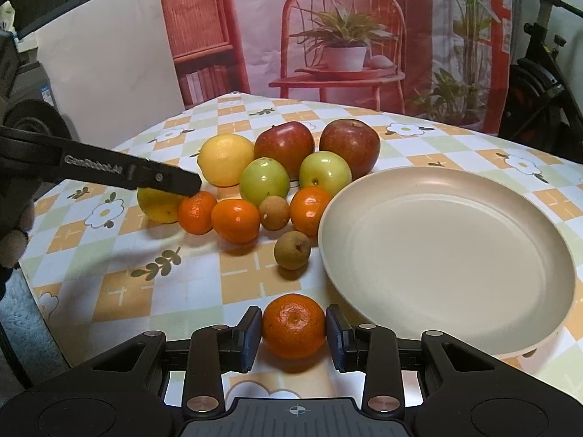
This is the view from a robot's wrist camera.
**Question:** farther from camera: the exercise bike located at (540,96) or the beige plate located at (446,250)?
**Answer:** The exercise bike.

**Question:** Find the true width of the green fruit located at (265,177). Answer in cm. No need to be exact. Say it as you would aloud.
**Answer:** Four centimetres.

